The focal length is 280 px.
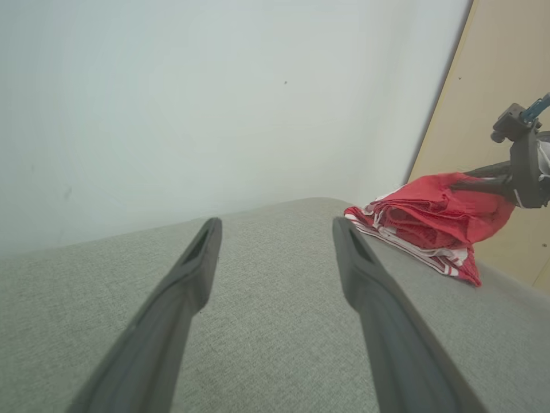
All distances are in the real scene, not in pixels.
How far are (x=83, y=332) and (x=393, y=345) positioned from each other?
0.186 m

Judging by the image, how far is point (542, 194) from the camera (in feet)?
1.043

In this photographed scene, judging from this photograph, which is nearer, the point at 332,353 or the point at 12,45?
the point at 332,353

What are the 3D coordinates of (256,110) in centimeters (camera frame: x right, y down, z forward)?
(-3.6, -19.4, 57.0)

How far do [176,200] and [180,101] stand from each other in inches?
6.70

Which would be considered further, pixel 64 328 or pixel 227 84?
pixel 227 84

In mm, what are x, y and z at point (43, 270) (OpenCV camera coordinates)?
(-189, 52, 216)

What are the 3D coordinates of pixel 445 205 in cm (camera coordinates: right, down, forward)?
(21.7, -0.2, 34.8)

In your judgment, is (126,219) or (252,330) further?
(126,219)

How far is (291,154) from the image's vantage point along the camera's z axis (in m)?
0.693

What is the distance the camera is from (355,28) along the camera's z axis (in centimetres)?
69.2

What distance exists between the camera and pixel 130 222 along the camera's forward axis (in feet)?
1.498

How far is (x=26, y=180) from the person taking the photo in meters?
0.337

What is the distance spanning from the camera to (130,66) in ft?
1.248

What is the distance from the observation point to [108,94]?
0.373 meters

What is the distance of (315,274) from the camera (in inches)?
11.11

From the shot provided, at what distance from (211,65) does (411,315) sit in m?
0.497

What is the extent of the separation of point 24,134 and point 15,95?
4.4cm

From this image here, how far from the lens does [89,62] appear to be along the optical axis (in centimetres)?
34.6

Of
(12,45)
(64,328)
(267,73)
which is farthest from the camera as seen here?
(267,73)

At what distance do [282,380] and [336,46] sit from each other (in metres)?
0.719

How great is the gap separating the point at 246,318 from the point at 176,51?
40.3 cm

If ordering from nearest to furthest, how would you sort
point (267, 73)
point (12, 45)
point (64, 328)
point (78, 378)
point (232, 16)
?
point (78, 378) → point (64, 328) → point (12, 45) → point (232, 16) → point (267, 73)
